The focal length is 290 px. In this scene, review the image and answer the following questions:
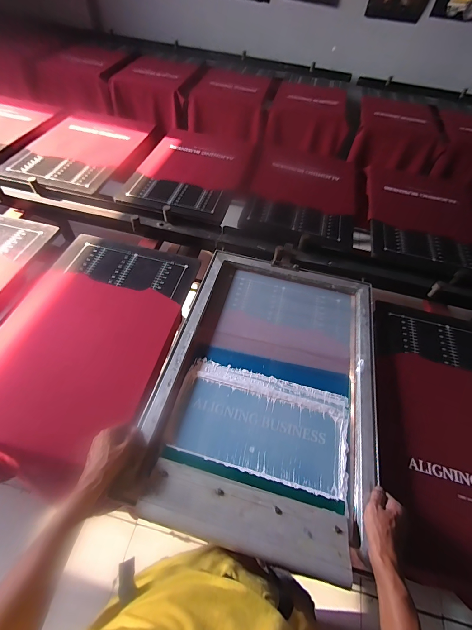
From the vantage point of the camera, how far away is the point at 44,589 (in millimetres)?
376

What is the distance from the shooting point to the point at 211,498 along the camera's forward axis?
19.41 inches

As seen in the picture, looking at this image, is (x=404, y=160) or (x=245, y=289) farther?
(x=404, y=160)

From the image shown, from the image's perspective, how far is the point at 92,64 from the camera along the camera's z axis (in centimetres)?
161.2

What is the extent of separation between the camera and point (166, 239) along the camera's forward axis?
955 mm

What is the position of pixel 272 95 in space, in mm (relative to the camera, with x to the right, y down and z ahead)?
(205, -1219, 1630)

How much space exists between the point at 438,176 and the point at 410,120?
334 mm

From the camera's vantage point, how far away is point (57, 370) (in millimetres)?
708

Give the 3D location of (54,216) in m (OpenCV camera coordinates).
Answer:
(-0.586, -0.317, 0.945)

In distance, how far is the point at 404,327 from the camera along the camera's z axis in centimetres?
79.3

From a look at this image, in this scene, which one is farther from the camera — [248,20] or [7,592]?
[248,20]

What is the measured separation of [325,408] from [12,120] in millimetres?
1689

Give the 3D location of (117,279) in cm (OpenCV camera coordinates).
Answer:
(-33.2, -10.0, 82.3)

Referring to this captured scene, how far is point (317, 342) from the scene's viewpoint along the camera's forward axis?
2.439 ft

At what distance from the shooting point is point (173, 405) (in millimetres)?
634

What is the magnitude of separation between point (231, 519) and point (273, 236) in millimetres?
769

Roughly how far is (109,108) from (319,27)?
4.360 ft

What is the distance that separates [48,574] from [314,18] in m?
2.569

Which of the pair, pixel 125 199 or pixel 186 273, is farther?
pixel 125 199

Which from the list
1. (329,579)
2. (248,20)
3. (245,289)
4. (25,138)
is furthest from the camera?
(248,20)

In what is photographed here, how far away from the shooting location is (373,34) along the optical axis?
1.695m

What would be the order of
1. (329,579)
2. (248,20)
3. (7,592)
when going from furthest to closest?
(248,20), (329,579), (7,592)

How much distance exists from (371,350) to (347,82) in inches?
76.99
